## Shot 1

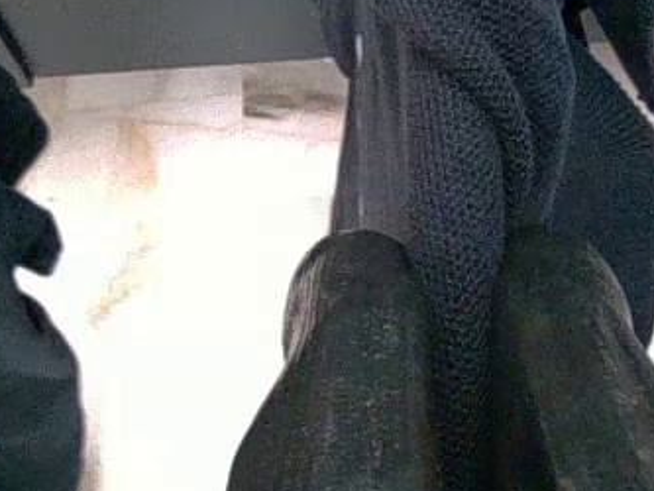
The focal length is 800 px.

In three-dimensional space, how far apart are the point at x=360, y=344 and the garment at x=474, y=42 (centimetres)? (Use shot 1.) 3.4
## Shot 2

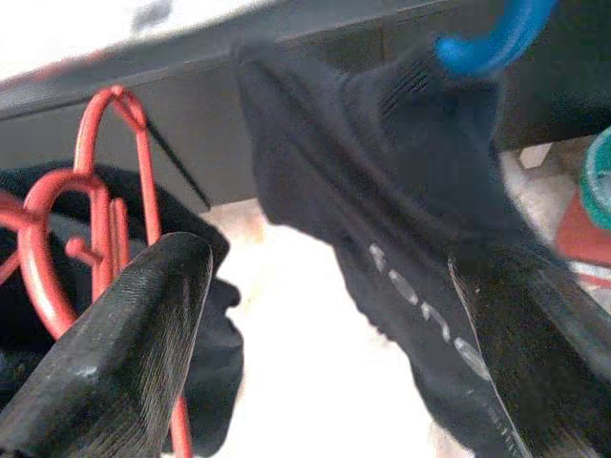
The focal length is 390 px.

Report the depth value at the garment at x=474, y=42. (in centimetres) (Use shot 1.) 8.0
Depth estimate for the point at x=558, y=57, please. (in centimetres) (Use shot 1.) 8.5
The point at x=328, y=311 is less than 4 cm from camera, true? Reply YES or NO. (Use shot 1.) NO
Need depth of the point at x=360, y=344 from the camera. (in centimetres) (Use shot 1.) 6.7
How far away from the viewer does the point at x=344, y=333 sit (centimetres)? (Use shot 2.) 89.2
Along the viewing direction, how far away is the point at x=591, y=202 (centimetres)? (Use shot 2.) 64.6
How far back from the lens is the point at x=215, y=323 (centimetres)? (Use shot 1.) 89.6
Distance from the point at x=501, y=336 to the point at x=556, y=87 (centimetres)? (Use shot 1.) 3.0
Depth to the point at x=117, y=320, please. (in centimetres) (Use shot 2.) 6.1
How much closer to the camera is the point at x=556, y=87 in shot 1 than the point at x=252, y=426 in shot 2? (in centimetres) 74.0
